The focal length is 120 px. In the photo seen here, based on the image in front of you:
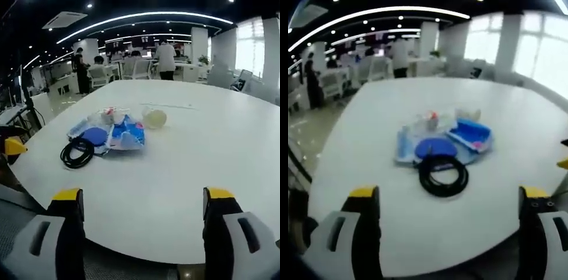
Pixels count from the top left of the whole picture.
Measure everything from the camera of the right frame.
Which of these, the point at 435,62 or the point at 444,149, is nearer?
the point at 444,149

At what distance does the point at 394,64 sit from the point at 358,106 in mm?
2291

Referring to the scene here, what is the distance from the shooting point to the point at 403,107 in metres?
0.529

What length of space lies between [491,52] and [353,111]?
3696mm

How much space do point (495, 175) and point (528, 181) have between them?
10.6 centimetres

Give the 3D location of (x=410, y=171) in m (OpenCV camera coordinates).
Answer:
(-0.041, 0.073, 0.280)

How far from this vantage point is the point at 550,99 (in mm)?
1311

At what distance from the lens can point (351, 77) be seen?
255.5cm

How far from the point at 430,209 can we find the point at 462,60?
2747mm

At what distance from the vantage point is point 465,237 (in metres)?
0.163

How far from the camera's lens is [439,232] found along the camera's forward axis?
0.174 m

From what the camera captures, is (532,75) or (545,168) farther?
(532,75)

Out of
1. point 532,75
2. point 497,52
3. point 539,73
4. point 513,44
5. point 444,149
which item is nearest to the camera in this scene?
point 444,149

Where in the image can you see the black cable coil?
(442, 175)

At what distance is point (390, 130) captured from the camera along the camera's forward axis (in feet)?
1.305

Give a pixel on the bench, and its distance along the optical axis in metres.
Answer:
(518, 134), 0.404 metres

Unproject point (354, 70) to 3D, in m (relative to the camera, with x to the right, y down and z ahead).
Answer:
(-2.050, -1.783, 2.473)

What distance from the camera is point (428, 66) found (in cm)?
274.3

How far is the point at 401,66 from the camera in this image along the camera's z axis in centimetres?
231.5
